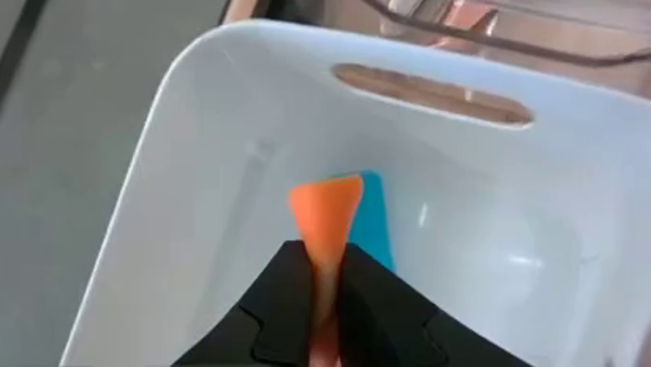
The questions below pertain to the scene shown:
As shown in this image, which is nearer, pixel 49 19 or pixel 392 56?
pixel 392 56

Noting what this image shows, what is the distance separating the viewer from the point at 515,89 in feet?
0.427

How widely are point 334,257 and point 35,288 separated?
131.3cm

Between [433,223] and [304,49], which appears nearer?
[304,49]

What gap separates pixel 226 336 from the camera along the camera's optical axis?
0.066 m

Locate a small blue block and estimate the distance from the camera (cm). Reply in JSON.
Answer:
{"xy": [378, 217], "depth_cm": 19.6}

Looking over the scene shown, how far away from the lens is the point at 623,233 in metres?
0.144

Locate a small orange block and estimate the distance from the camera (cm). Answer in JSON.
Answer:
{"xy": [321, 228], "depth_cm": 9.9}

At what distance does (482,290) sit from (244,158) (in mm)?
98

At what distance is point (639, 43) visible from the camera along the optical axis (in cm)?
20.0

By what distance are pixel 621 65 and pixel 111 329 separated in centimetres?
19.9

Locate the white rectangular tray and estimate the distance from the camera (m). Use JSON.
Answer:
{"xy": [185, 124], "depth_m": 0.145}

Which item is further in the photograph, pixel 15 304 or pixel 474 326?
pixel 15 304

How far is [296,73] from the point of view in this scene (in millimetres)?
155

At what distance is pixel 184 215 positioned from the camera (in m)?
0.163

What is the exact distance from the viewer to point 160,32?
124.2 cm

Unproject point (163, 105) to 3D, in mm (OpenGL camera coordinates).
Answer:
(-47, 23, -143)

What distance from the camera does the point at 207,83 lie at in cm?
14.5

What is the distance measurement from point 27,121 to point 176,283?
4.423 ft

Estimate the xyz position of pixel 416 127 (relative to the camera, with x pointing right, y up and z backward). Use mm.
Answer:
(29, 18, -171)
